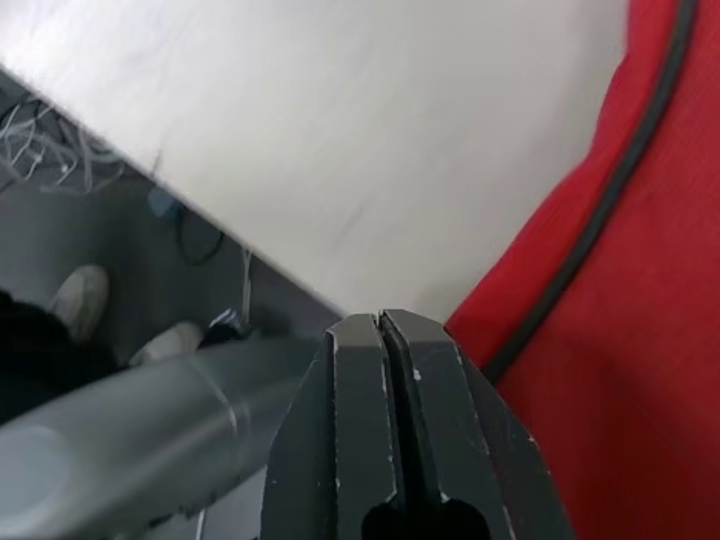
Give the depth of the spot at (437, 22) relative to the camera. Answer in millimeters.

152 millimeters

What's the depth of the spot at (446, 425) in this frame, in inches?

2.7 inches

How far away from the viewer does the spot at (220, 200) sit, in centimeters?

15.8 centimeters

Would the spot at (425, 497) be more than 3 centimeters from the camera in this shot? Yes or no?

yes

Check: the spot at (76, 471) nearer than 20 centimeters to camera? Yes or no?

no

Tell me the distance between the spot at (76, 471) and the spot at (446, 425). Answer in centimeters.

31.6 centimeters

